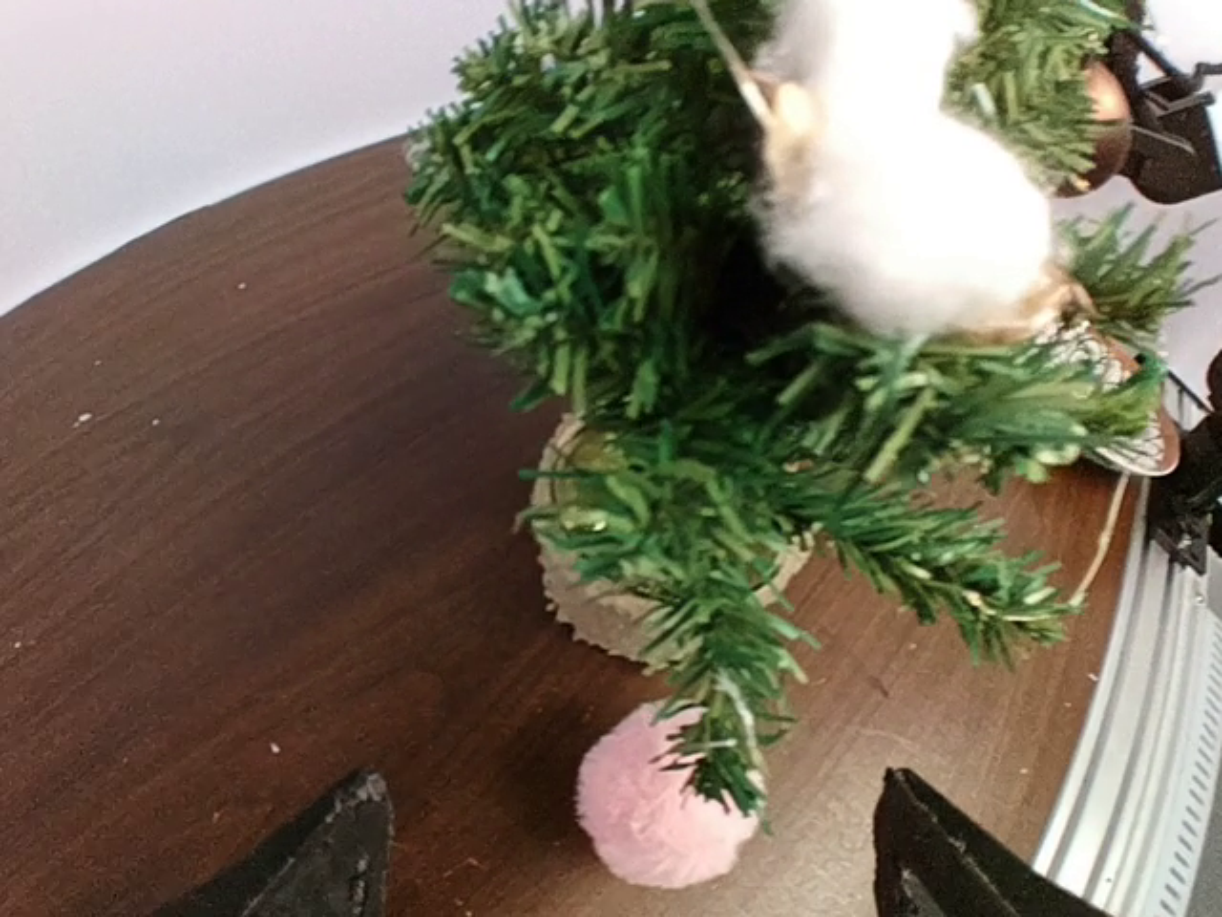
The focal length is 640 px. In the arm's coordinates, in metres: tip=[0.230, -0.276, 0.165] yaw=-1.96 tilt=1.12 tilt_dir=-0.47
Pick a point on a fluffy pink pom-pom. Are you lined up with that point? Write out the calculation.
Fluffy pink pom-pom: pixel (659, 835)
Going straight down, the gripper lands at: (565, 874)
Gap right in the picture ≈ 0.023 m
Gap up in the picture ≈ 0.008 m
Picture right, in the arm's axes = (cos(yaw), sin(yaw)) = (cos(-1.96), sin(-1.96)) = (-0.379, -0.925)
Picture up, in the arm's axes = (-sin(yaw), cos(yaw)) = (0.925, -0.379)
Move = gap right · picture right + gap up · picture up = 0.023 · (-0.379, -0.925) + 0.008 · (0.925, -0.379) = (-0.001, -0.024) m
New position = tip + move = (0.230, -0.276) + (-0.001, -0.024) = (0.229, -0.300) m
Length of the move = √((-0.001)² + (-0.024)²) = 0.024 m
Lined up (within 0.02 m)? 0.024 ≥ 0.02, so no
